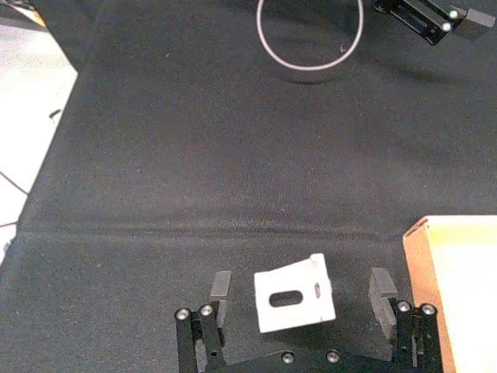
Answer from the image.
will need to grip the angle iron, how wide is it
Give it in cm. The breadth of the angle iron is about 3.5 cm.
